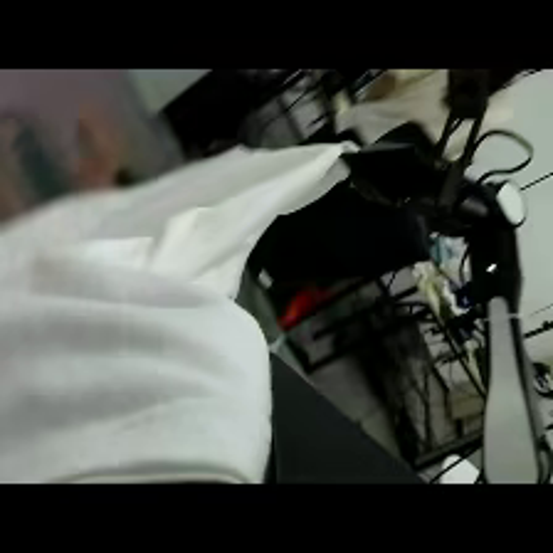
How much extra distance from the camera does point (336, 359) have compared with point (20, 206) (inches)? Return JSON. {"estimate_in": 81.8}
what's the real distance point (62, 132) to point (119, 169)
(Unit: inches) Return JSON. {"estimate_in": 4.6}
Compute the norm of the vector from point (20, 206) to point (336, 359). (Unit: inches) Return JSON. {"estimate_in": 88.0}
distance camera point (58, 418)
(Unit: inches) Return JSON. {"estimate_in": 5.0}
